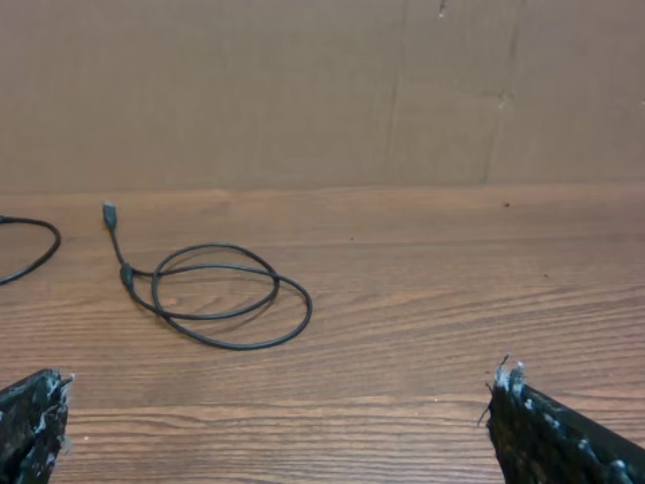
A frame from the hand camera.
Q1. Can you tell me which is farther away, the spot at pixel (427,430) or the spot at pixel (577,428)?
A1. The spot at pixel (427,430).

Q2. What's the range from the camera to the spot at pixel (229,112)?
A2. About 0.566 m.

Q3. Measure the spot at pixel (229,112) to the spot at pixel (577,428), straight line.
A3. About 0.556 m.

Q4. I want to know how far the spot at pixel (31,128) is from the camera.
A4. About 0.543 m.

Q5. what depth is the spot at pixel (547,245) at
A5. About 0.501 m.

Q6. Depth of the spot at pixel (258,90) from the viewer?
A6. About 0.557 m.

